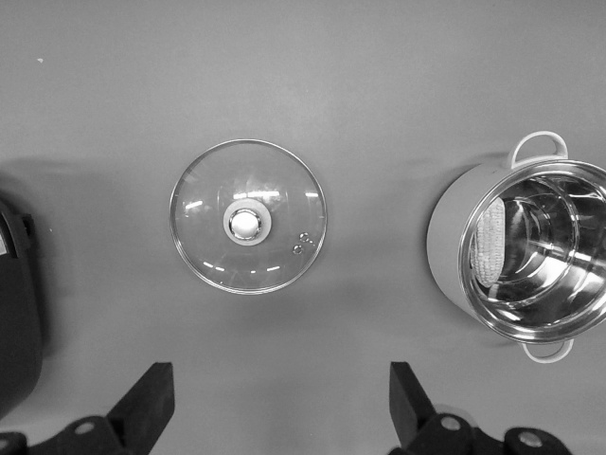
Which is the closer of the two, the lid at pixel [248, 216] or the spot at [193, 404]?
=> The lid at pixel [248, 216] is nearer.
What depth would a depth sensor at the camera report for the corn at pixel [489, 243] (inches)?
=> Roughly 19.7 in.
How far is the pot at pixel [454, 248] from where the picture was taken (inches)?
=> About 18.6 in from the camera.
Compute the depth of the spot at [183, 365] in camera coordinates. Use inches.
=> It's about 23.7 in away.
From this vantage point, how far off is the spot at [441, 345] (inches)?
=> Looks like 24.0 in.
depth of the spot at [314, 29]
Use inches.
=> It's about 20.6 in away.
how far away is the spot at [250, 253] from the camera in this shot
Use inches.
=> 22.6 in or so.
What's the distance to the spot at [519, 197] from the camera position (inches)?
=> Approximately 21.2 in.
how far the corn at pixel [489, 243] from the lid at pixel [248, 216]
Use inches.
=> About 13.1 in, straight-line.
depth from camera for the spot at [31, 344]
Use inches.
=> 20.8 in or so.
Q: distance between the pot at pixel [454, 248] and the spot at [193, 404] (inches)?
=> Roughly 19.2 in.
